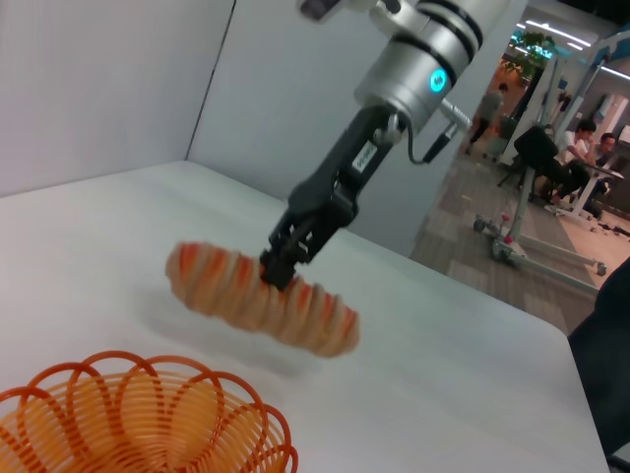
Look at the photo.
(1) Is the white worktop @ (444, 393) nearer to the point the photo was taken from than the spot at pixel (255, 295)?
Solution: No
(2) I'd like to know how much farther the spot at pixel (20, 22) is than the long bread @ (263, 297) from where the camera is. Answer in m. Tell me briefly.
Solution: by 0.078 m
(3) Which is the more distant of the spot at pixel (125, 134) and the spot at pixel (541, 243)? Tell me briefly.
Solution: The spot at pixel (541, 243), I'd say.
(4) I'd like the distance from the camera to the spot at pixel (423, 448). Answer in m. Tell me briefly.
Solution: About 0.414 m from the camera.
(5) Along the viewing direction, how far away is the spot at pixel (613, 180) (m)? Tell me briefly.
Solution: Looks like 4.178 m.
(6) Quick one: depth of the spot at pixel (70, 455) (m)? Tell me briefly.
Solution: It's roughly 0.283 m from the lens.
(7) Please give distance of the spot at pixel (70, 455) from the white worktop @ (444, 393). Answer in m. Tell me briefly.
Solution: It's about 0.308 m.
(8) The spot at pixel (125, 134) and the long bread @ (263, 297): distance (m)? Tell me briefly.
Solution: About 0.363 m, straight-line.
